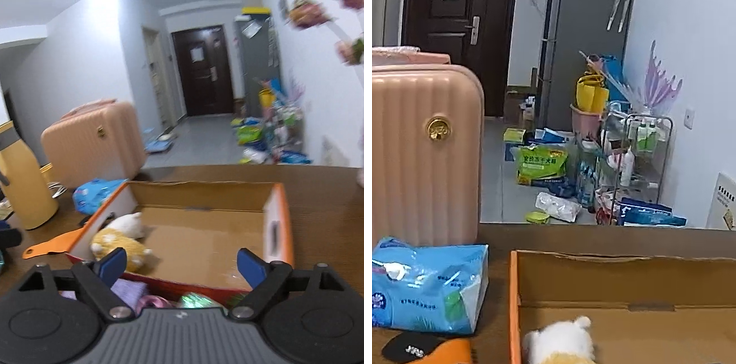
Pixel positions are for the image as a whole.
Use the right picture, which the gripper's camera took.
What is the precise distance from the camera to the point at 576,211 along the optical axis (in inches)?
98.01

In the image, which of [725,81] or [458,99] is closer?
[458,99]

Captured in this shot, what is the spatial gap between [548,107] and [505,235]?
8.335 feet

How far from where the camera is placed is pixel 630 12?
2879mm

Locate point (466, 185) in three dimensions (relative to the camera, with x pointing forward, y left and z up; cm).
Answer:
(48.6, 9.8, -0.3)

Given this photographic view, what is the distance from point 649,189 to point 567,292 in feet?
5.993

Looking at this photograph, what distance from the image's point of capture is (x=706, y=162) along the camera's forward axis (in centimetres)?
174.7

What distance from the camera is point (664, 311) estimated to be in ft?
1.537

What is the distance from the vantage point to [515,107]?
4661mm

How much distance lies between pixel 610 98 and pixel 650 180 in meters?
0.692

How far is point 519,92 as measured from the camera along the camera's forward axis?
465.8 centimetres

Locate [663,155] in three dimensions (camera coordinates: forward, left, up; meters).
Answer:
(2.156, -0.546, 0.146)

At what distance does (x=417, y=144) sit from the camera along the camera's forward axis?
45.7cm

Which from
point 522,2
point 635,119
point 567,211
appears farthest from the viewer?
point 522,2

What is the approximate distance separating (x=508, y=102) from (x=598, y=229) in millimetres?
4181

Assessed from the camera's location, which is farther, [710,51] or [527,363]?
[710,51]

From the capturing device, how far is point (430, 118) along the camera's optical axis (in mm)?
450
